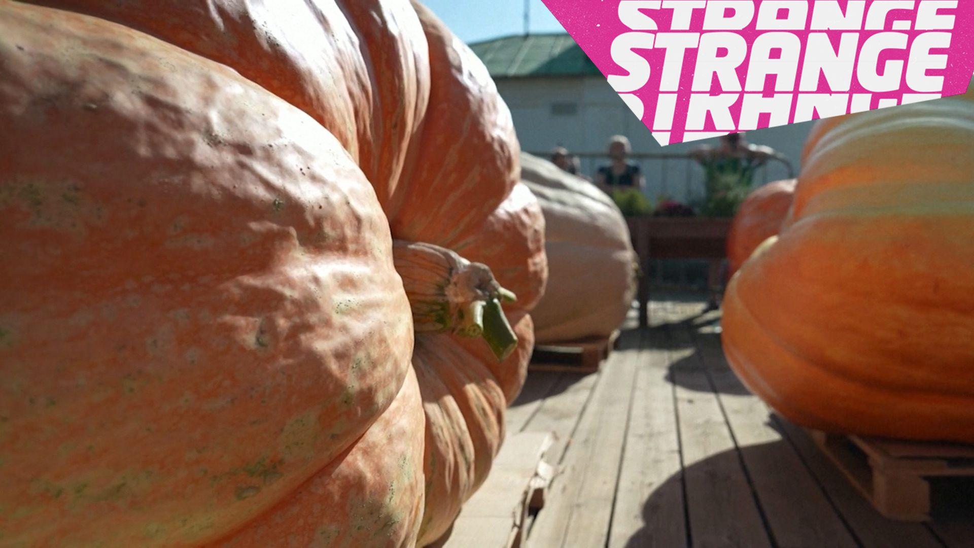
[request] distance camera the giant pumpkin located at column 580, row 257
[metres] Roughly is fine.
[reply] 4.5
